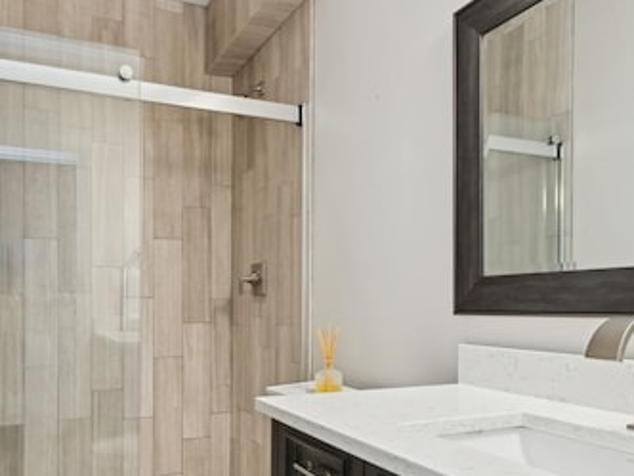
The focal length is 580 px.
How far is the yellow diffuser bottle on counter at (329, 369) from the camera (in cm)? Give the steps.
Endpoints: (329, 328), (329, 392)
Real span ≈ 21.8 cm
Span in the image = 392 − 328 = 64 px
Depth = focal length × real span / span in the image = 580 × 21.8 / 64 = 197.6 cm
